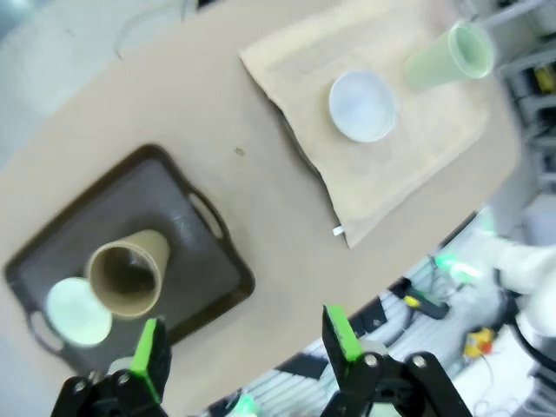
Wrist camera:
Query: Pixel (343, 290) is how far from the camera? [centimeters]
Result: 55 cm
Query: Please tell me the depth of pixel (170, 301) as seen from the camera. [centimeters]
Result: 49 cm
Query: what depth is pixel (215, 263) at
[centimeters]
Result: 50 cm
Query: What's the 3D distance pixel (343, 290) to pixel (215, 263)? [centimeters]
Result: 23 cm
